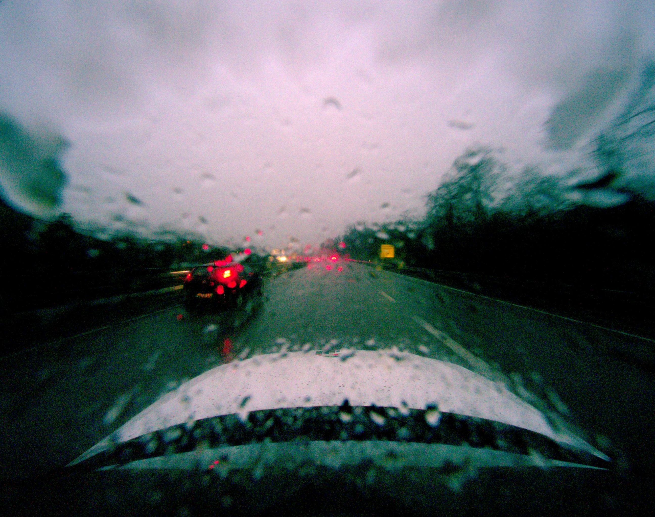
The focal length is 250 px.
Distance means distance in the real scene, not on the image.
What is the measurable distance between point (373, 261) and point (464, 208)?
16.4 m

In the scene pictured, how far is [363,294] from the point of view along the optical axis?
10343 millimetres

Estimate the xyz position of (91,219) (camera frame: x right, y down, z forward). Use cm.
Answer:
(-2146, -328, 2184)

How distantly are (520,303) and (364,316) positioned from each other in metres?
5.91

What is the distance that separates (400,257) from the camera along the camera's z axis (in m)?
43.1

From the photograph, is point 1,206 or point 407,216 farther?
point 407,216

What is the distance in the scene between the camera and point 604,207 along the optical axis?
2292cm

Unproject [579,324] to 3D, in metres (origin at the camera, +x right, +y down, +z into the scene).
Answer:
(5.95, 1.60, 5.90)

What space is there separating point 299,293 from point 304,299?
185 cm

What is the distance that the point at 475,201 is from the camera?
118ft

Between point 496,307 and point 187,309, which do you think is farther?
point 496,307

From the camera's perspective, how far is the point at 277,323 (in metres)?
5.93

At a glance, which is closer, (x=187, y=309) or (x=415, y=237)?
(x=187, y=309)

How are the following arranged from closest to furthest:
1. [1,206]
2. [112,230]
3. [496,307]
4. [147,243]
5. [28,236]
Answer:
[496,307] → [1,206] → [28,236] → [112,230] → [147,243]

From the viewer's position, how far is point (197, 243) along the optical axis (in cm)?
3882

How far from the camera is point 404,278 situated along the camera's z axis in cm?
4269

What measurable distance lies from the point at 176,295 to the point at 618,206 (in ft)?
112

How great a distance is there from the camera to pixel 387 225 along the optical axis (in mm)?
43158

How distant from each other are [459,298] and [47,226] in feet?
88.2

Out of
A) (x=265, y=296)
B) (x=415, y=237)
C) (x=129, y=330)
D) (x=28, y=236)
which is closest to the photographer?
(x=129, y=330)

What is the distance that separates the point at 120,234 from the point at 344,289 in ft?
86.9

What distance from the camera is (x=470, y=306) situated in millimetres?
7705

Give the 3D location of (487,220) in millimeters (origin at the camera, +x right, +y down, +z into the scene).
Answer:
(27097, -6378, 42812)
